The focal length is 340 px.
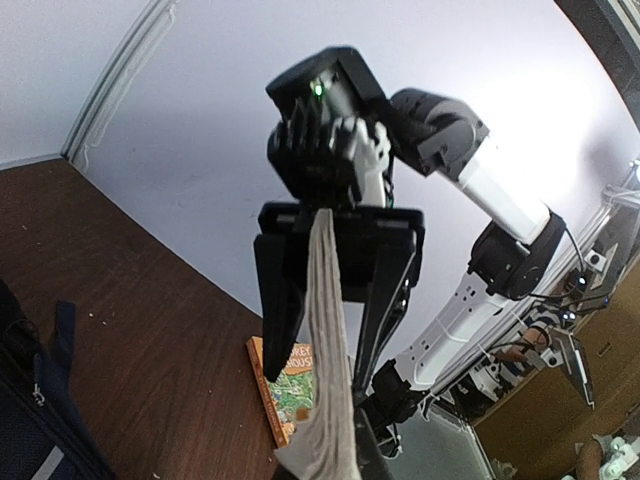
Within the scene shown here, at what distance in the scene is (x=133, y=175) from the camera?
599mm

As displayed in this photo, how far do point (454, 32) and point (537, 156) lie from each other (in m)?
0.297

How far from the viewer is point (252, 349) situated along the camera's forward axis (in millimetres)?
518

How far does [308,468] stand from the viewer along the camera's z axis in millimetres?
63

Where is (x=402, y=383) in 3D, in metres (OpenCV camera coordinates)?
(0.113, 0.204, 0.479)

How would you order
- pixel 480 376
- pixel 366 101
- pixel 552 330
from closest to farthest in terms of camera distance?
pixel 366 101 < pixel 552 330 < pixel 480 376

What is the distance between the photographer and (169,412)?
324 mm

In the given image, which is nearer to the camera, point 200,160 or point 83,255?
point 83,255

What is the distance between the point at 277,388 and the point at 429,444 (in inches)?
16.59

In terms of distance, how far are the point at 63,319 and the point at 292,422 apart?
0.327 meters

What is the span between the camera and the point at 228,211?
626mm

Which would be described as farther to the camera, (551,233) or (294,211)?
(551,233)

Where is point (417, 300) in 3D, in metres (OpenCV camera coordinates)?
(0.192, 0.109, 0.703)

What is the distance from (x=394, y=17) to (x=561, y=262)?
63.0 cm

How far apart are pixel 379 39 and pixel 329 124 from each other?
52.8 cm

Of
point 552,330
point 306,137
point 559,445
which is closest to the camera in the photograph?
point 306,137

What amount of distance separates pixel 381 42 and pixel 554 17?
402 mm

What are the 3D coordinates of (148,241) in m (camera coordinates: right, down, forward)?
(-0.325, -0.015, 0.550)

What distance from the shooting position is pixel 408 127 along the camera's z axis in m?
0.238

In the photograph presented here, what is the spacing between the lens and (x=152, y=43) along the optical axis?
51.6 centimetres

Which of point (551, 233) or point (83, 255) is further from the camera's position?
point (83, 255)

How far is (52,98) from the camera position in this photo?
412 mm

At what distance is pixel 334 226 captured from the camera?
184 mm
